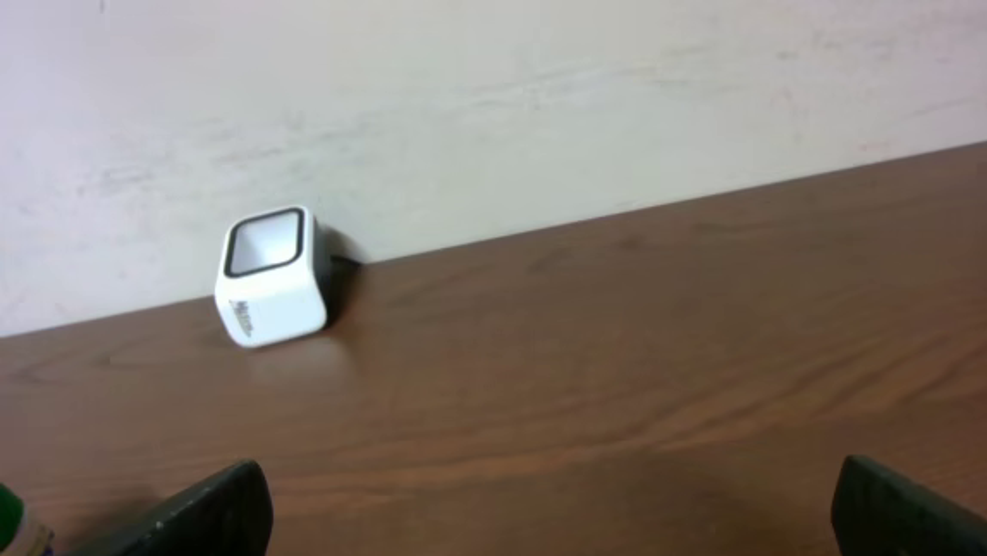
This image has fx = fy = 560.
In gripper coordinates, the offset from the fingertips to the green-lidded jar is twenty-five centimetres to the left, fifteen centimetres down and twelve centimetres forward.
